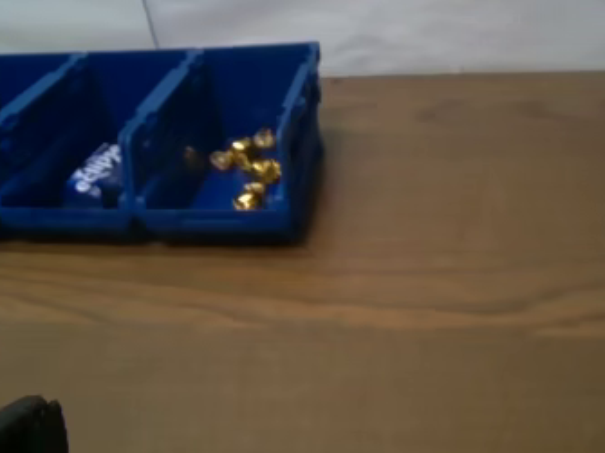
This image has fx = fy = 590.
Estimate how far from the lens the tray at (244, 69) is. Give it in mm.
466 mm.
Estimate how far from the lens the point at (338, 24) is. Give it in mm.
554 mm.
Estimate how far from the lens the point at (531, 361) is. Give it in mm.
287 mm.
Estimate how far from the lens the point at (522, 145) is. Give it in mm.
454 mm.
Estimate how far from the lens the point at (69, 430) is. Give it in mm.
292 mm.
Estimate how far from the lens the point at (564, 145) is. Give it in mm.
447 mm.
